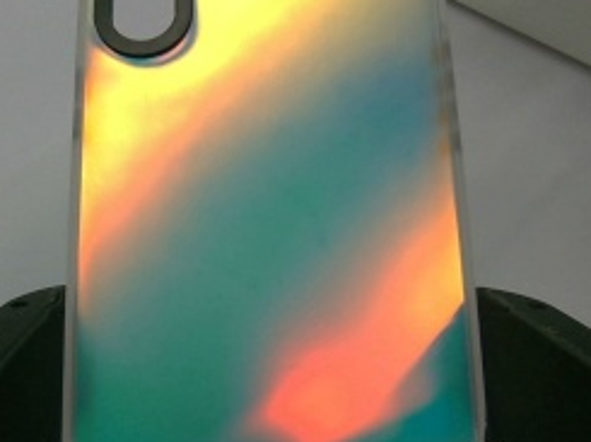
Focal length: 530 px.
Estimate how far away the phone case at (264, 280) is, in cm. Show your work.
True size ≈ 6.3 cm
Edges: (73, 280), (464, 280)
Size in pixels = 464 - 73 = 391 px
Depth = focal length · true size / size in pixels = 530 · 6.3 / 391 = 8.5 cm
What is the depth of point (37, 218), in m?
0.217
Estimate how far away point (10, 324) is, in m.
0.079
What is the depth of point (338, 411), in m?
0.080
